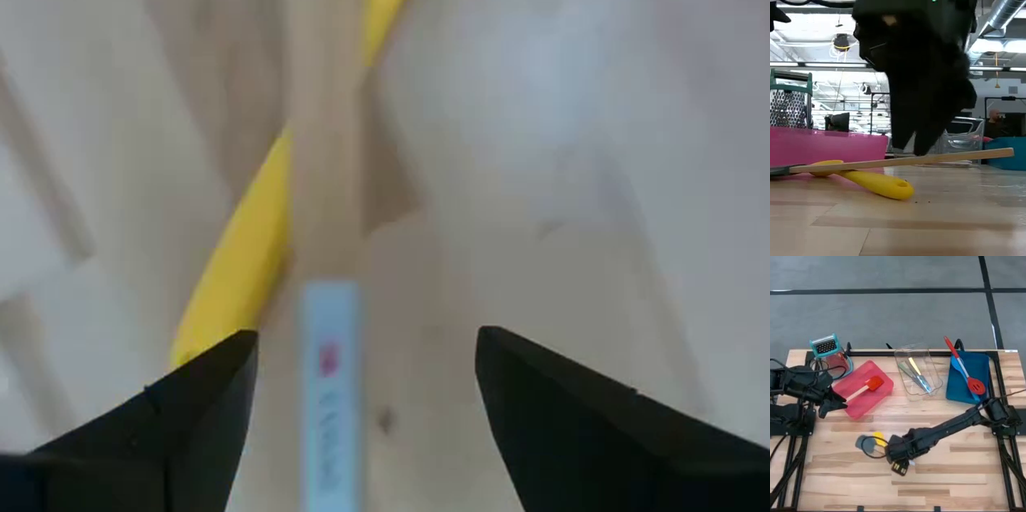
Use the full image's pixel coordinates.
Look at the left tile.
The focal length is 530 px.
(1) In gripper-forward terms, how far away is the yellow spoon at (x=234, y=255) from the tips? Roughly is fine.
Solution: 3 cm
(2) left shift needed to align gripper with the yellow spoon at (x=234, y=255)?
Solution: yes
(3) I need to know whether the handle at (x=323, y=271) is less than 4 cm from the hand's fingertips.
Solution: yes
